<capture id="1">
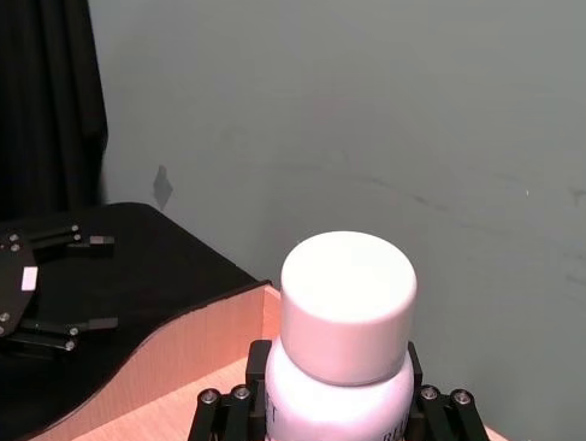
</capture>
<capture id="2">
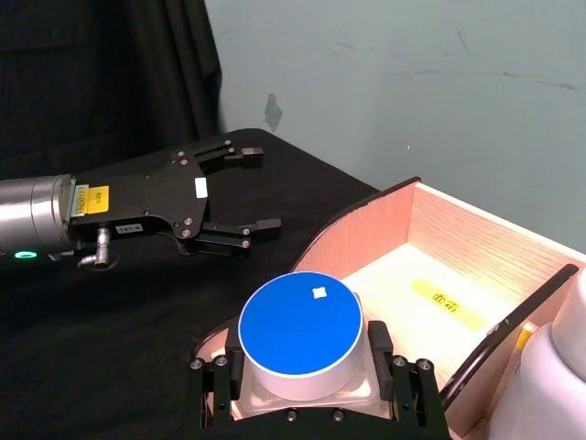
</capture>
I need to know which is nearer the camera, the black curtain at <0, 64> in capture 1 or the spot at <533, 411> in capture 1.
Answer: The spot at <533, 411> in capture 1.
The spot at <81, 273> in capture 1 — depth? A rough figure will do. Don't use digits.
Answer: Sixty centimetres.
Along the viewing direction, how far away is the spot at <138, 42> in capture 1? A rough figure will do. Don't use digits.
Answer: Seventy-five centimetres.
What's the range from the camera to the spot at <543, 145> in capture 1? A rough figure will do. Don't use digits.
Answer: Thirty-two centimetres.
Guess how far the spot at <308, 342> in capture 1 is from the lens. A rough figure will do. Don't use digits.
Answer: Eleven centimetres.
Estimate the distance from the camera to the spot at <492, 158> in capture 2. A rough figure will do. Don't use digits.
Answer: Thirty-seven centimetres.
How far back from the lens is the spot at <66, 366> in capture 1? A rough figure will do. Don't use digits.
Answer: Forty-five centimetres.
